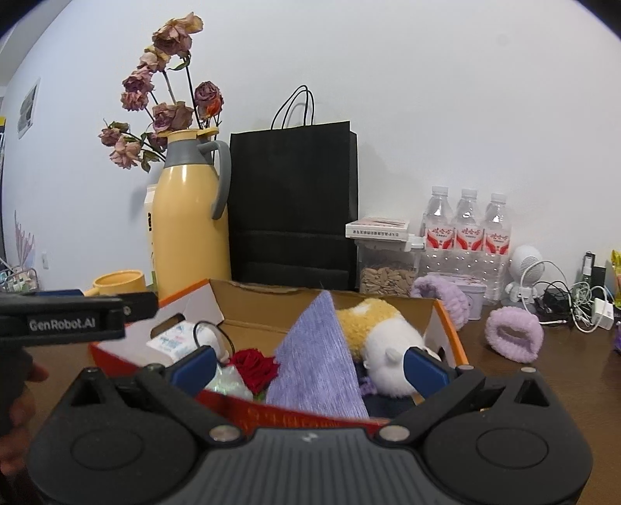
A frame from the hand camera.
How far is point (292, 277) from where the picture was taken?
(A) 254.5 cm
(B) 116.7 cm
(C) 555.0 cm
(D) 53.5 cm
D
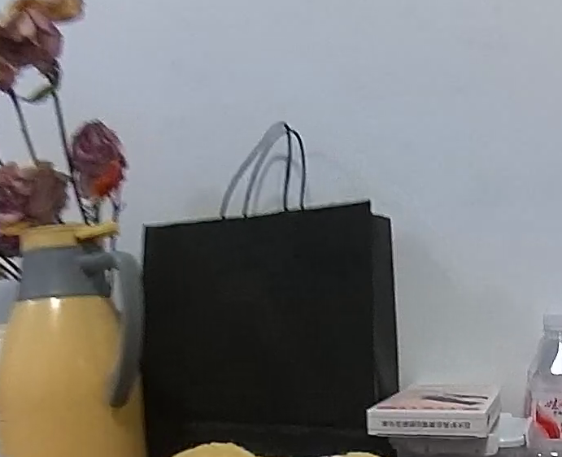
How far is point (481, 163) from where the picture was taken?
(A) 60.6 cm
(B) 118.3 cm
A
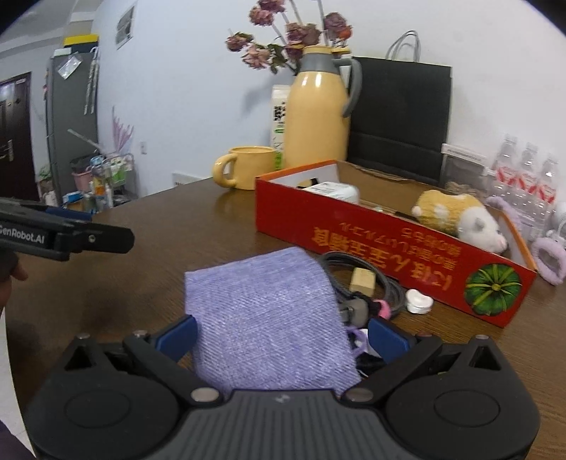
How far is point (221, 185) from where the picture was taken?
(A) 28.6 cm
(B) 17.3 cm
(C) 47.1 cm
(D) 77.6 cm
C
